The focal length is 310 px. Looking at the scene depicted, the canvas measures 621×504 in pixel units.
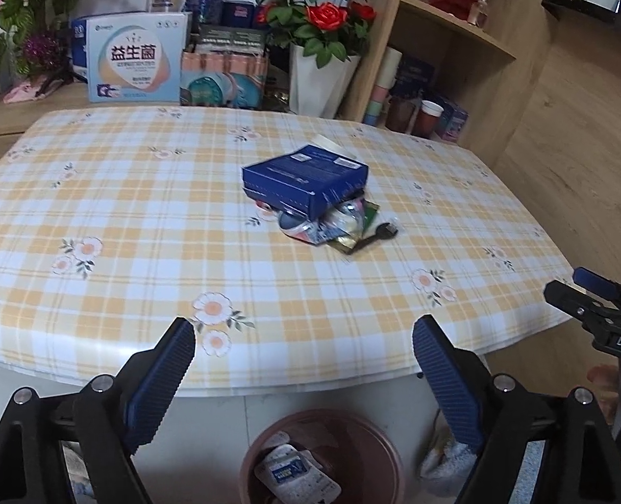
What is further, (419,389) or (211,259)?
(419,389)

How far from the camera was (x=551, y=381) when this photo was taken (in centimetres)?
64.2

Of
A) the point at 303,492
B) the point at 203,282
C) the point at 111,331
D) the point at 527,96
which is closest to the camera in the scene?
the point at 111,331

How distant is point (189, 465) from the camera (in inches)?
21.30

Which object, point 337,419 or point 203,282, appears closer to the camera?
point 203,282

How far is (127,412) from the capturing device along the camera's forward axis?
6.2 cm

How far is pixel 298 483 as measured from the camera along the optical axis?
50.1cm

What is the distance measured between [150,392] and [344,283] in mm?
304

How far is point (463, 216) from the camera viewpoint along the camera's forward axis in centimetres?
54.4

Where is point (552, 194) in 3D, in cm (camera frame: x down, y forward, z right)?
(-15.1, 68.6, 69.2)

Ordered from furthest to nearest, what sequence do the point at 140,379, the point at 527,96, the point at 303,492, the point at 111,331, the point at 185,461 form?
the point at 527,96
the point at 185,461
the point at 303,492
the point at 111,331
the point at 140,379

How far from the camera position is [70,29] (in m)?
0.553

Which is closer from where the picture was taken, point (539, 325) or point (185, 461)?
point (539, 325)

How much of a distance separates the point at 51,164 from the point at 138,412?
53.5 cm

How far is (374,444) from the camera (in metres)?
0.465

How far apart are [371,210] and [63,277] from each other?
1.352 feet

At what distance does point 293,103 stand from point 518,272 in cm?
64.5

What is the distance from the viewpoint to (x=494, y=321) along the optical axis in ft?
1.242

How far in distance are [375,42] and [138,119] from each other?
1.813ft

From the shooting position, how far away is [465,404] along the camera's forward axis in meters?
0.070

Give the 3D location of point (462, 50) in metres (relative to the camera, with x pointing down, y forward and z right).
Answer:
(-0.681, 0.822, 0.530)

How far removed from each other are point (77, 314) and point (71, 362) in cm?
5.0

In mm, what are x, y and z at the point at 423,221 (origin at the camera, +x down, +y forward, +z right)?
(-49, 497, 188)
